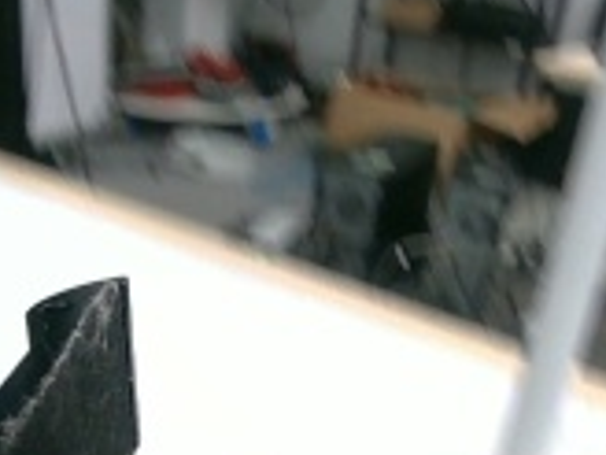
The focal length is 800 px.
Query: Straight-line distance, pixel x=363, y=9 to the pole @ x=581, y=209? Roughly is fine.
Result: About 319 cm.
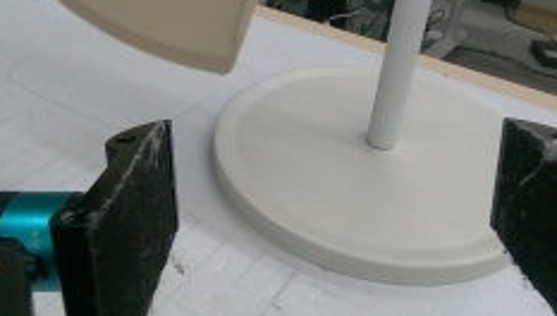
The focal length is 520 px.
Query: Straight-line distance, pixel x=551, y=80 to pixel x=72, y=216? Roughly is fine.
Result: About 216 cm.
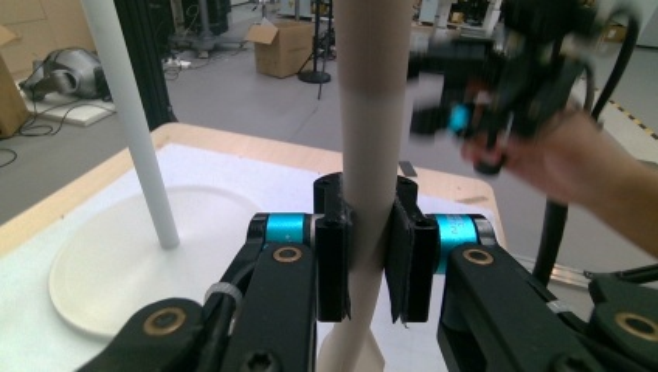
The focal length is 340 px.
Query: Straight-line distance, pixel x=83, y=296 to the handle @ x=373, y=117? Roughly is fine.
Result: About 33 cm.
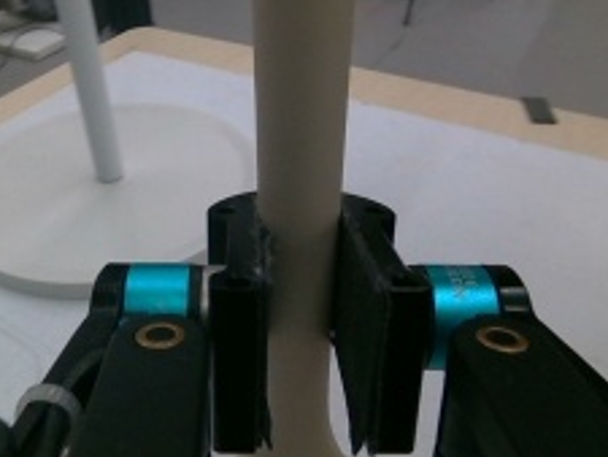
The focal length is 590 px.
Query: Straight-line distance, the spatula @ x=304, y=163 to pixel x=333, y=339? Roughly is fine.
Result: About 3 cm.
